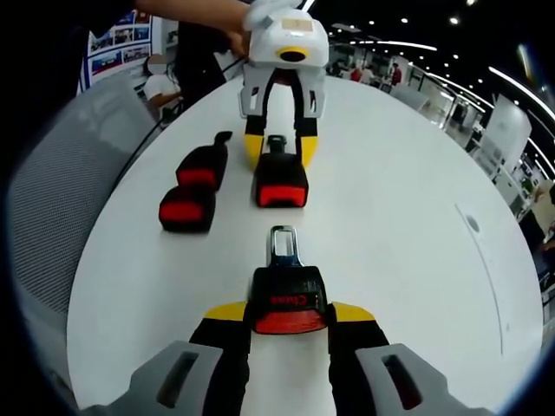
Looking at the surface at (385,118) and the surface at (258,86), the camera sits closer to the surface at (258,86).
Given the surface at (411,131) and the surface at (312,280), the farther one from the lens is the surface at (411,131).
The scene depth at the surface at (219,356) is 5.1 centimeters.
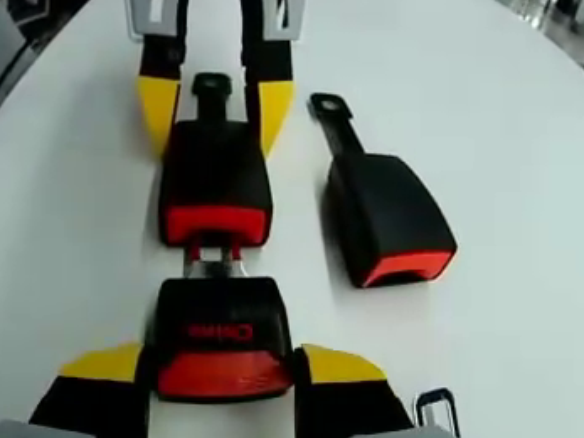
Looking at the surface at (153,384) and the surface at (305,267), the camera sits closer to the surface at (153,384).
Given the surface at (127,320) and the surface at (108,95), the farther one from the lens is the surface at (108,95).
The scene depth at the surface at (212,5) is 36.3 centimeters.
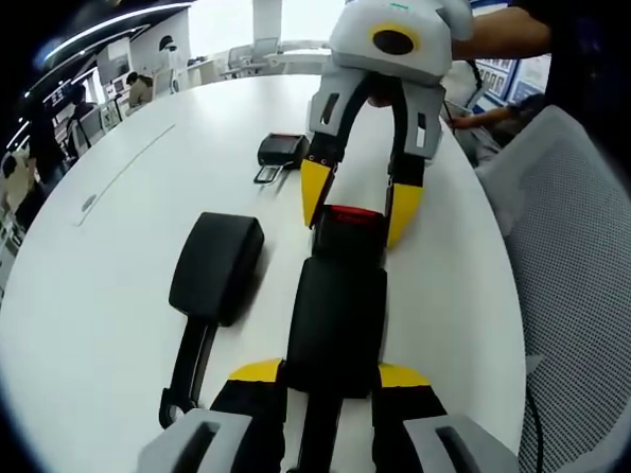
Looking at the surface at (488,364) and the surface at (432,228), the camera sits closer to the surface at (488,364).
Given the surface at (462,316) and the surface at (452,413), the farther one from the lens is the surface at (462,316).
The scene depth at the surface at (227,407) is 5.7 centimeters.
